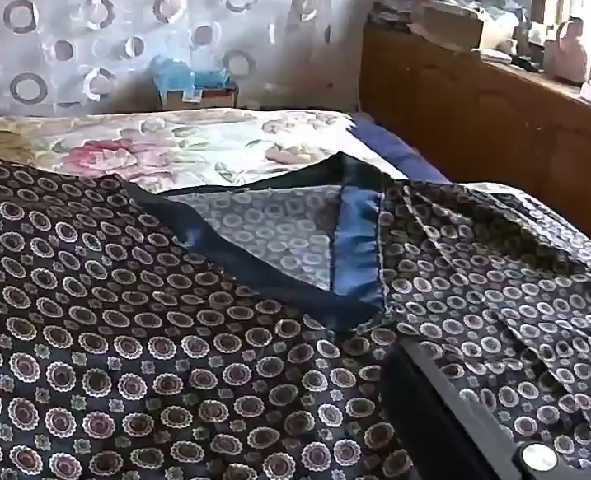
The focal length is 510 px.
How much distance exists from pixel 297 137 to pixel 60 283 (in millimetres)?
1167

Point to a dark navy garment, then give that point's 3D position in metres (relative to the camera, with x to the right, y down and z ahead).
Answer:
[162,397], at (-0.065, 0.081, 0.248)

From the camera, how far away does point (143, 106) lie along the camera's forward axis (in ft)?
6.732

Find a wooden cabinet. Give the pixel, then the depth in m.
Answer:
[550,117], 1.456 m

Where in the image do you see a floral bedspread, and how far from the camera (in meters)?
(195, 150), 1.215 meters

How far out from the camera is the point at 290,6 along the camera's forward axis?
82.12 inches

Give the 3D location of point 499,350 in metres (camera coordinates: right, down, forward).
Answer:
(0.142, 0.074, 0.324)

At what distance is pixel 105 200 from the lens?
1.243 ft

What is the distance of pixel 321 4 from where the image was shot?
2.135 metres

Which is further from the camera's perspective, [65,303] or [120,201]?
[120,201]

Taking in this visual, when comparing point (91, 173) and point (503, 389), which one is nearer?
point (503, 389)

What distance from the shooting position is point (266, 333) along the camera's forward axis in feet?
1.001

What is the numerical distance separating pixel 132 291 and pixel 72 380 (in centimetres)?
9.1

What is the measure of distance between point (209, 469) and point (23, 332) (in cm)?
11.3

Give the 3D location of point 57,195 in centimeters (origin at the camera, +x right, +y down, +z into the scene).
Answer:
(-17.3, -3.2, 34.5)

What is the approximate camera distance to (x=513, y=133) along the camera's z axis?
63.25 inches

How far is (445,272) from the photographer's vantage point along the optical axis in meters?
0.398

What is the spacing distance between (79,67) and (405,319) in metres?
1.952

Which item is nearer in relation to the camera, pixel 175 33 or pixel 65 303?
pixel 65 303

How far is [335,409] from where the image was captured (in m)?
0.260
